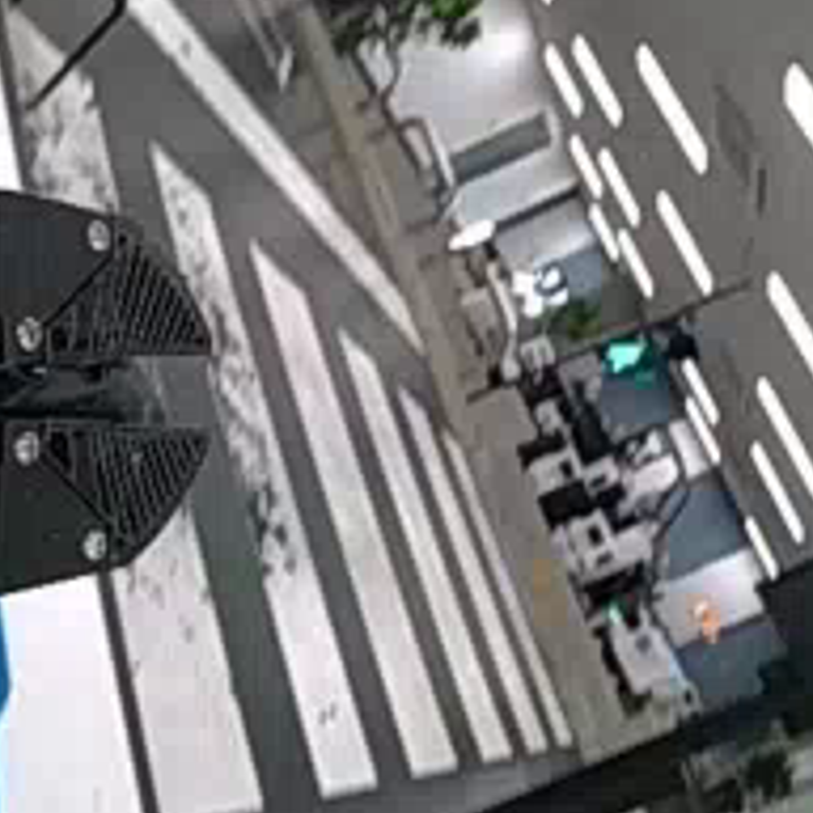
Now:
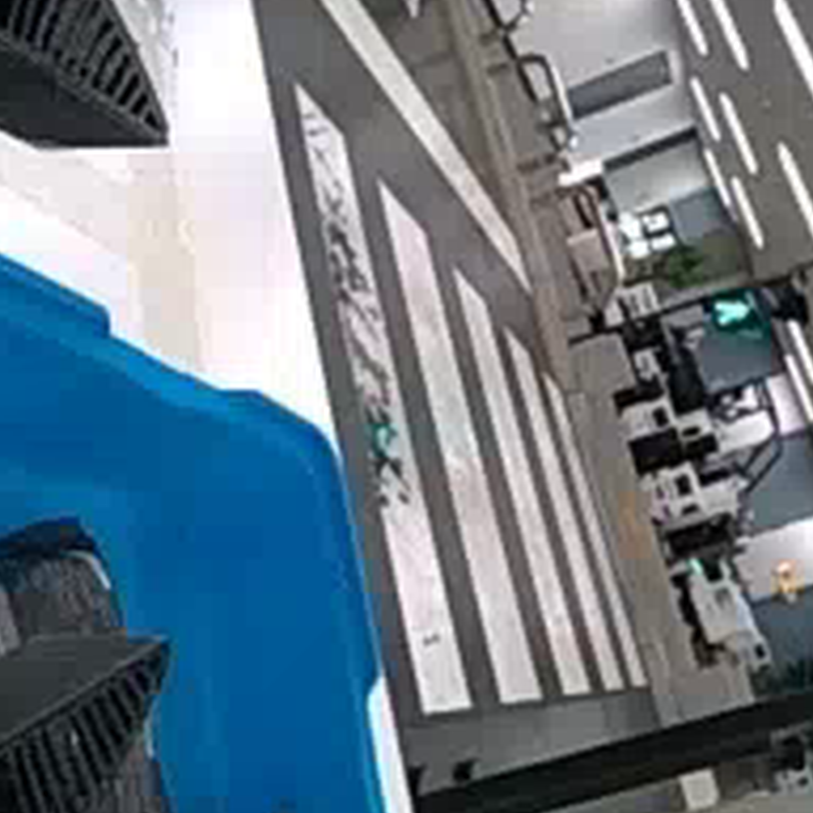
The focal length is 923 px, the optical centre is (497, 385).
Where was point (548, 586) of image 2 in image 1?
[459, 648]
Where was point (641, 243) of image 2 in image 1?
[536, 301]
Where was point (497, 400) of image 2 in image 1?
[393, 461]
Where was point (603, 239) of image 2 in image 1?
[494, 296]
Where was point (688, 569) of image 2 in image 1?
[607, 620]
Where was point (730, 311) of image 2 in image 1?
[623, 355]
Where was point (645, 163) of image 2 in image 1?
[534, 222]
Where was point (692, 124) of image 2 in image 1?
[574, 182]
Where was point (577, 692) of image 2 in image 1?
[498, 757]
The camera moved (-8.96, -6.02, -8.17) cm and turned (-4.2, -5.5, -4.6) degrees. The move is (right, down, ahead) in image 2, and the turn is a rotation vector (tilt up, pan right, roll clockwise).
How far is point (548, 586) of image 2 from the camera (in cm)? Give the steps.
Same point in image 1: (459, 648)
Lens distortion: small
With the camera's turn undone = (459, 648) rotated by (4.2, 5.5, 4.6) degrees = (530, 576)
Parallax in x = 530 - 548 = -18 px
Pixels from centre = 530 - 497 = 33 px
Depth = (focal length × move right - pixels from centre × move ahead) / parallax = (923 × (-8.96) - 33 × (-8.17)) / (-18) = (-8270.08 - (-269.61)) / (-18) = -8000.47 / (-18) = 444.5 cm
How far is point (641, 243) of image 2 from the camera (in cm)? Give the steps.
Same point in image 1: (536, 301)
Lens distortion: small
With the camera's turn undone = (536, 301) rotated by (4.2, 5.5, 4.6) degrees = (636, 238)
Parallax in x = 636 - 641 = -5 px, too small to triangulate
Estimated depth ≈ 827.0 cm
